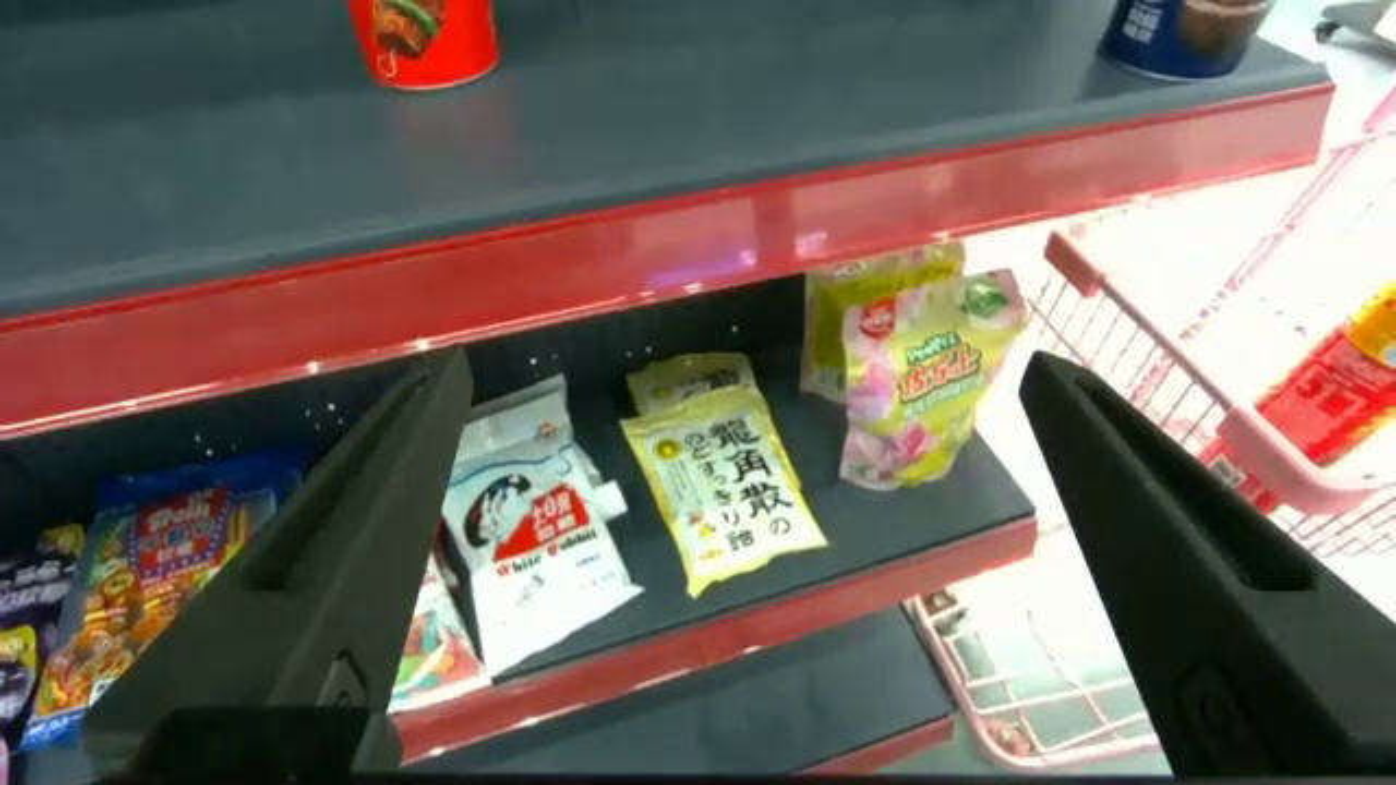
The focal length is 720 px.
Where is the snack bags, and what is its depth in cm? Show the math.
Location: (720, 491)
Edge pixels: (659, 509), (786, 457)
Span in the image = √((786 − 659)² + (509 − 457)²) = 137 px
True span ≈ 13.0 cm
Depth = focal length × true span ÷ span in the image = 720 × 13.0 ÷ 137 = 68.3 cm
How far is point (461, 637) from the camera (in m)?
0.566
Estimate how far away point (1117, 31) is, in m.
0.357
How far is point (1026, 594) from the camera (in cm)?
114.2
